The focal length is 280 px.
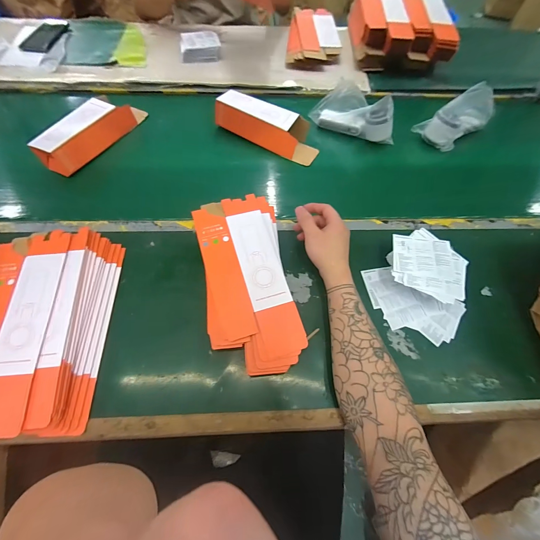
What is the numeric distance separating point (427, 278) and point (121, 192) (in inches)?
25.35

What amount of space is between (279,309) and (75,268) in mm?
319

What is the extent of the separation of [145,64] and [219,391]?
0.833 meters

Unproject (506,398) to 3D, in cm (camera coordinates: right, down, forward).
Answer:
(35.5, 19.3, 41.4)

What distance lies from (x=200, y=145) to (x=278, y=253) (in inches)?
14.93

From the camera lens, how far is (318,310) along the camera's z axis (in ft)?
1.504

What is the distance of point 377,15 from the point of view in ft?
2.326

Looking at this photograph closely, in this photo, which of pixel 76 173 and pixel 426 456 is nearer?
pixel 426 456

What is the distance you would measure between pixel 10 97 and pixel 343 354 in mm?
1287

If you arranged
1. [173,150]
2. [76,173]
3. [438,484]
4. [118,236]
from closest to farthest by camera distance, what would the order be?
1. [438,484]
2. [118,236]
3. [76,173]
4. [173,150]

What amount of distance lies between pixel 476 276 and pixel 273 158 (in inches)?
18.89

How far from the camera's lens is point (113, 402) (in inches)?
15.21

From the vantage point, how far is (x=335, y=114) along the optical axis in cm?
64.4

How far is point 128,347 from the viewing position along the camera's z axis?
0.414 metres

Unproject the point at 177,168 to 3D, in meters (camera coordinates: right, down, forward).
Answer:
(-0.220, -0.242, 0.659)

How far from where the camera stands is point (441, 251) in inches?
17.74

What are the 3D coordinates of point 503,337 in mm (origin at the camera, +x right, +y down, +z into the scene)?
(390, 113, 462)

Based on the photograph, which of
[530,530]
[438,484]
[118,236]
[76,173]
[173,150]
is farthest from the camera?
[173,150]

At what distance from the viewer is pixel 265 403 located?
0.397 m

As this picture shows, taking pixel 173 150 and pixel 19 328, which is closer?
pixel 19 328

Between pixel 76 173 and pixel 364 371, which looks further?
pixel 76 173

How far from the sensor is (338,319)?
39.5cm

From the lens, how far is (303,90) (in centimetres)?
71.8
